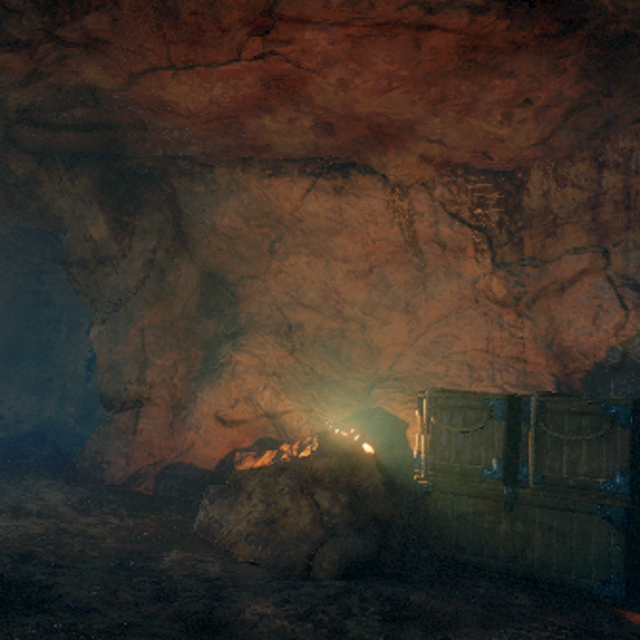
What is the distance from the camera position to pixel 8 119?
7990 millimetres

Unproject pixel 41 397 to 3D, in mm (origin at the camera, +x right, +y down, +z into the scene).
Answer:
(-8718, 2448, 18453)

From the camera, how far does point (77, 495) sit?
875 centimetres

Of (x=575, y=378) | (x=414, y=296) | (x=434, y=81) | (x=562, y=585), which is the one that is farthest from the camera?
(x=414, y=296)

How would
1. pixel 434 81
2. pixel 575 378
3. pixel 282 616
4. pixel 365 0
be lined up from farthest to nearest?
pixel 575 378, pixel 434 81, pixel 365 0, pixel 282 616

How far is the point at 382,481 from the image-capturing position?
636 centimetres

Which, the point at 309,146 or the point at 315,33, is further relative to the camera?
the point at 309,146

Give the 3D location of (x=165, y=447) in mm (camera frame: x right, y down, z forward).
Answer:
(-2572, 2124, 9846)

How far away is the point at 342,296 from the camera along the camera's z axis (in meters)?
10.3

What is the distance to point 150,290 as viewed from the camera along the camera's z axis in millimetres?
10321

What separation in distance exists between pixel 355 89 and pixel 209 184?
352 cm

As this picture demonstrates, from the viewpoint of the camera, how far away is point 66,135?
8.49 m

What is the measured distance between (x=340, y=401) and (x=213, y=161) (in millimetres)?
4336

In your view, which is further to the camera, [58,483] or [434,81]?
[58,483]

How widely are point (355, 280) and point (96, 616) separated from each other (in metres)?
7.01

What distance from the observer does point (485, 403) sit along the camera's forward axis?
6.26 meters

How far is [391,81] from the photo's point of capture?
670 centimetres

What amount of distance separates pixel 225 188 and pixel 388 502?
18.6ft

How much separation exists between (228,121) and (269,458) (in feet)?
14.6

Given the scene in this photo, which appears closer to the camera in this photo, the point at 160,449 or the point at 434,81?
the point at 434,81

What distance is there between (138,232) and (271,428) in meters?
3.92

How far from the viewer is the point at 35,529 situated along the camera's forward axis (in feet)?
20.7

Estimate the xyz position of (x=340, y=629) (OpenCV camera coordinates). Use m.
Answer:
(0.13, 2.16, 4.12)
